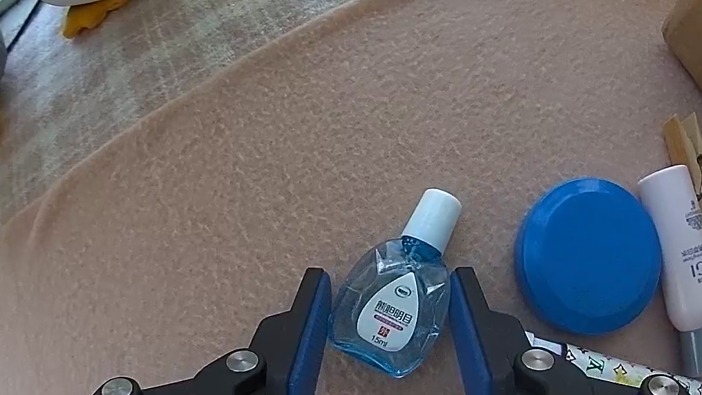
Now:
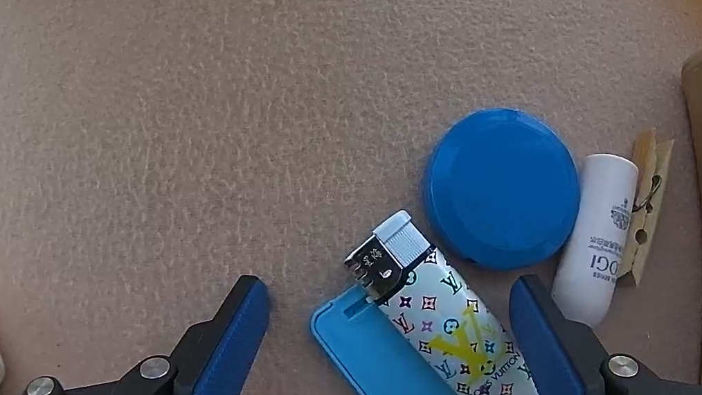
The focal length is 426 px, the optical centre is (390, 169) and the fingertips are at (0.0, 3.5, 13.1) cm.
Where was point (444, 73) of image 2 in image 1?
[480, 180]
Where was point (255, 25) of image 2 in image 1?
[279, 230]
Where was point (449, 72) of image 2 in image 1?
[484, 176]
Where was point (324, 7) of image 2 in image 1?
[334, 176]
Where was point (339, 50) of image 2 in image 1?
[375, 213]
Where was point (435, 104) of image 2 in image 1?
[489, 214]
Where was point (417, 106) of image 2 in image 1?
[476, 226]
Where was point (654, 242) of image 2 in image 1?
out of view
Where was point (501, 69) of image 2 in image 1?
[525, 144]
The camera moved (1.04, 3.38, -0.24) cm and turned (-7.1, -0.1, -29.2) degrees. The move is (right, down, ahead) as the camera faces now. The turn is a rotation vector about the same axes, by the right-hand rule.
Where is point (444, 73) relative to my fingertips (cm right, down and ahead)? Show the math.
Same point in image 1: (480, 180)
Lens distortion: small
With the camera's turn undone = (480, 180) rotated by (7.1, 0.1, 29.2) degrees = (477, 172)
Shift in y = 172 - 73 = 99 px
Pixels from centre = 172 - 169 = 3 px
Depth = (focal length * move down - pixels from centre * move ahead) / shift = (426 * 3.38 - 3 * (-0.24)) / 99 = (1439.88 - (-0.72)) / 99 = 1440.6 / 99 = 14.6 cm
Right of the camera = (x - centre x) * depth / focal length = (444 - 390) * 14.6 / 426 = 1.9 cm
Down from the camera = (y - centre y) * depth / focal length = (73 - 169) * 14.6 / 426 = -3.3 cm
From the fingertips = (right, down, depth) - fingertips = (1.9, -3.3, 14.6) - (0.0, 3.5, 13.1) = (1.9, -6.8, 1.5) cm
Between the fingers? no
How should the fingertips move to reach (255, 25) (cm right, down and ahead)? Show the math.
Same point in image 1: (279, 230)
Lens distortion: too large to triangulate
Estimated depth ≈ 13.7 cm
Right of the camera ≈ -4.7 cm
Down from the camera ≈ -5.0 cm
From the fingertips = (right, down, depth) - fingertips = (-4.7, -5.0, 13.7) - (0.0, 3.5, 13.1) = (-4.7, -8.5, 0.6) cm
Between the fingers? no
